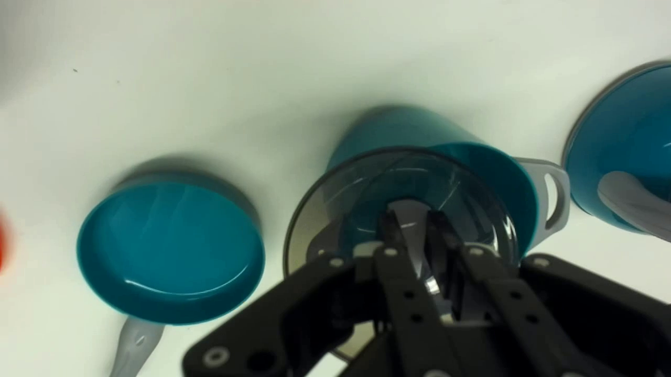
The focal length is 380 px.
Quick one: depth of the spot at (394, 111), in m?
Roughly 0.247 m.
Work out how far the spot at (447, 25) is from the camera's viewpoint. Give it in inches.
Roughly 9.2 in.
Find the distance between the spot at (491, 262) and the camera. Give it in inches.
Roughly 4.8 in.
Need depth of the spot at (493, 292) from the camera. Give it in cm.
Roughly 9.9 cm.
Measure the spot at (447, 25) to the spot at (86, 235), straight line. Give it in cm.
Roughly 25.5 cm.
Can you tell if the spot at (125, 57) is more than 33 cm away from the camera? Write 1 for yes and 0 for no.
0
